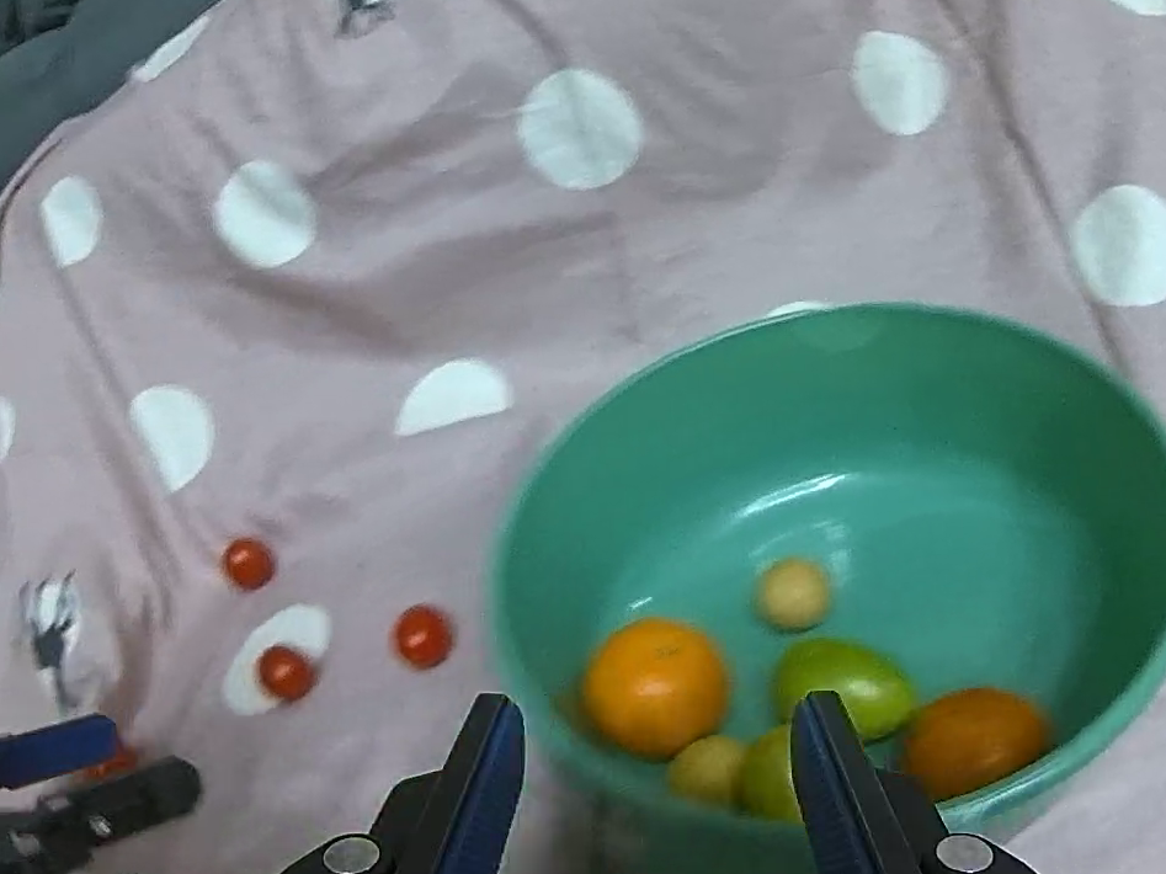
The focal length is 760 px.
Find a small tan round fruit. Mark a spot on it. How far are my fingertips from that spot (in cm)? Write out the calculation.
Where the fingertips would meet: pixel (669, 724), depth ≈ 12.9 cm
Small tan round fruit: pixel (793, 591), depth ≈ 25.8 cm
Forward = object depth − fingertip depth = 25.8 − 12.9 = 12.9 cm
Right of the fingertips ≈ 4.4 cm
Down from the fingertips ≈ -1.0 cm
Total distance = √(forward² + right² + down²) = √(12.9² + 4.4² + (-1.0)²) = 13.7 cm
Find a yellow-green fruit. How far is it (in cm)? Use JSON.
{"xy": [704, 774], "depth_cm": 20.2}
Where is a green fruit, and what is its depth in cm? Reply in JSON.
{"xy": [876, 691], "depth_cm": 21.1}
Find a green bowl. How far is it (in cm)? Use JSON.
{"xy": [991, 501], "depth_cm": 27.4}
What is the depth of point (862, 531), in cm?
28.9
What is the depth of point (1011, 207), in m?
0.372
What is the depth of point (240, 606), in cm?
39.4
